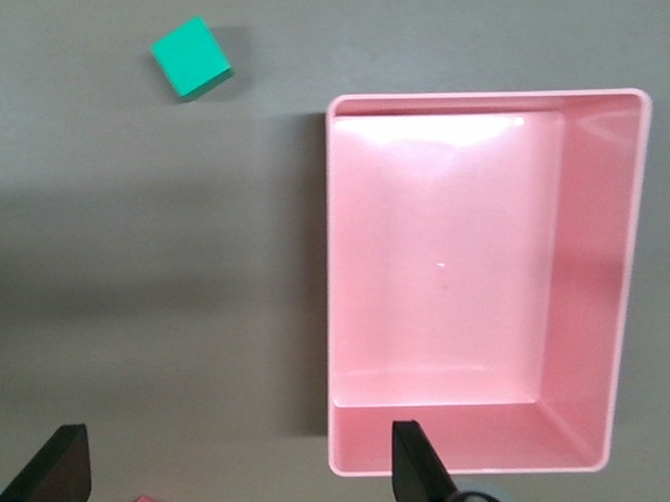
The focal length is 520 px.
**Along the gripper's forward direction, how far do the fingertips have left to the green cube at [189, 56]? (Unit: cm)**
28.2

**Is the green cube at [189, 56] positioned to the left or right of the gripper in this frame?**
left

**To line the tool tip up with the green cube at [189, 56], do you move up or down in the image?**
up

